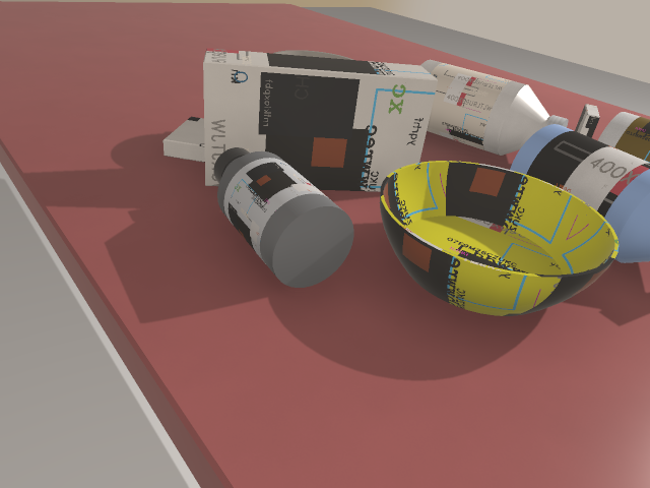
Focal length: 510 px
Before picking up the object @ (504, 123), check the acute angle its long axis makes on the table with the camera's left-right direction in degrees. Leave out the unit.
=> 37
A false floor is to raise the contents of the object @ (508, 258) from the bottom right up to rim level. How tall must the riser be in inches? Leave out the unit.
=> 1.4
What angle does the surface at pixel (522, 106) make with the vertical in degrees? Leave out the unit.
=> 36
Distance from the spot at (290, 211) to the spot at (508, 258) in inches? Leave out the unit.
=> 5.9
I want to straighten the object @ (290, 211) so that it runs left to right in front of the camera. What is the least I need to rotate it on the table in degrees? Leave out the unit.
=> 58
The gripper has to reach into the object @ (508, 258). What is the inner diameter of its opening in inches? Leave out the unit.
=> 5.3
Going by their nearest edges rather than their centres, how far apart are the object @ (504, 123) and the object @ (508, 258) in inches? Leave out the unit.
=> 4.8
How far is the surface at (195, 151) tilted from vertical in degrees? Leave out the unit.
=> 0
